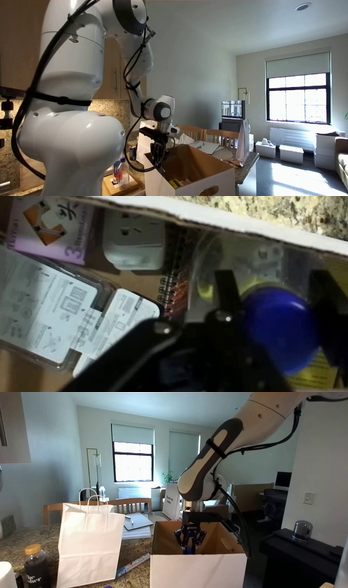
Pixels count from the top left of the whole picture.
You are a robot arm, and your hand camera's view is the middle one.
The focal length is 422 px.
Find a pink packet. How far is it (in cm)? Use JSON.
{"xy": [49, 224], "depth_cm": 32.4}
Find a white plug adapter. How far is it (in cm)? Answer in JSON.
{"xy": [133, 244], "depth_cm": 34.1}
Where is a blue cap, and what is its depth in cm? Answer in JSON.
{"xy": [283, 340], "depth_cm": 15.2}
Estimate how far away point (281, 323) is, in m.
0.150
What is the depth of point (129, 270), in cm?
40.0
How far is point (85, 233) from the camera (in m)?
0.329
